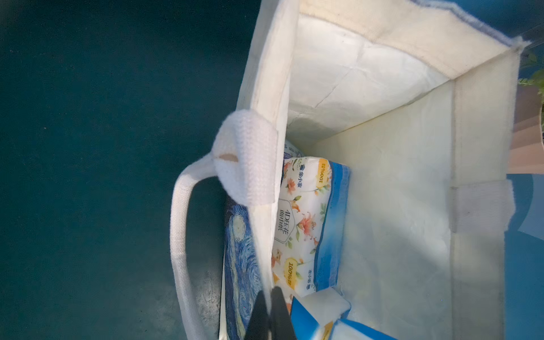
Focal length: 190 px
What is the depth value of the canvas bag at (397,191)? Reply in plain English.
I'd say 20.5 cm.
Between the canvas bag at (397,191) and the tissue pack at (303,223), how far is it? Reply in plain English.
About 10.6 cm, straight-line.
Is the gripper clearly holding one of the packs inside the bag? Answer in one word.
No
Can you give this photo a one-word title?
Tote
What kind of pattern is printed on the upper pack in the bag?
Flowers in red and orange tones
